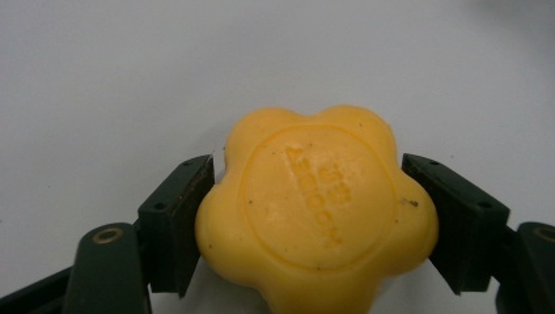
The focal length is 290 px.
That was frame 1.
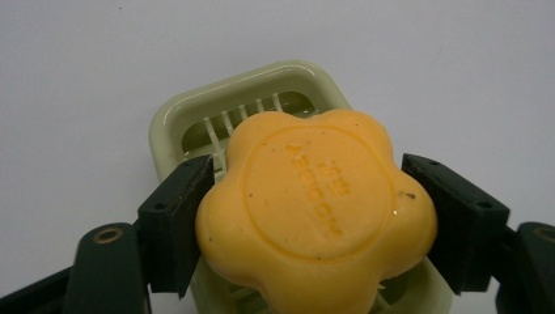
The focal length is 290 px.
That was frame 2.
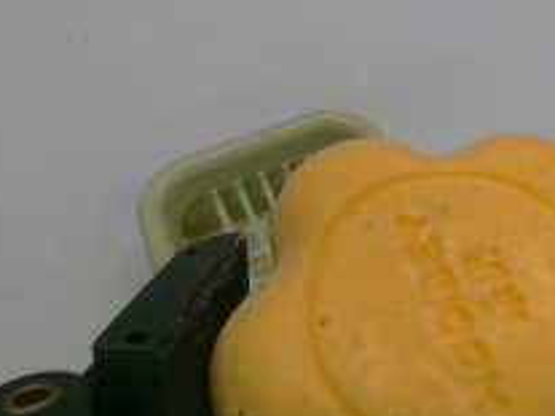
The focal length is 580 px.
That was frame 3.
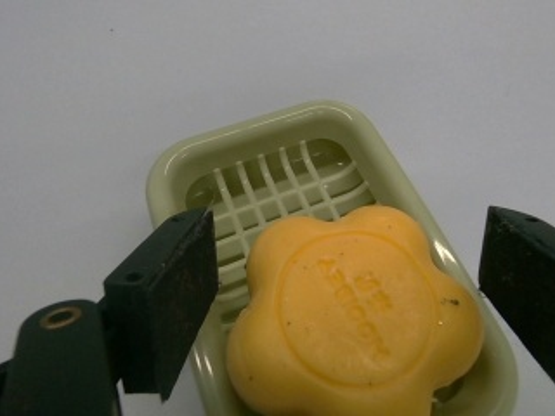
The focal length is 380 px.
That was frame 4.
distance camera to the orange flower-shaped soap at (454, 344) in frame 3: 62 mm
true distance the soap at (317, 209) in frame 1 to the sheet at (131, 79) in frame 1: 106 mm
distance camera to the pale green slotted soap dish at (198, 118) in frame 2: 131 mm
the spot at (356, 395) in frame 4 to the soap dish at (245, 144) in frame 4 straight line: 94 mm
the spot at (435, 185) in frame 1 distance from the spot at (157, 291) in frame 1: 78 mm
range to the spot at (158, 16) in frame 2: 189 mm
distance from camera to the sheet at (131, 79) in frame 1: 124 mm
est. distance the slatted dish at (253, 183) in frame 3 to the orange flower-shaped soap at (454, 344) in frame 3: 152 mm
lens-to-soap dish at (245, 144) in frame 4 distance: 142 mm
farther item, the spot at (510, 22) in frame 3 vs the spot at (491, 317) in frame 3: the spot at (510, 22) in frame 3
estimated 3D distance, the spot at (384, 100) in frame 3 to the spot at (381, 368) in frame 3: 200 mm
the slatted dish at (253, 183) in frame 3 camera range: 209 mm
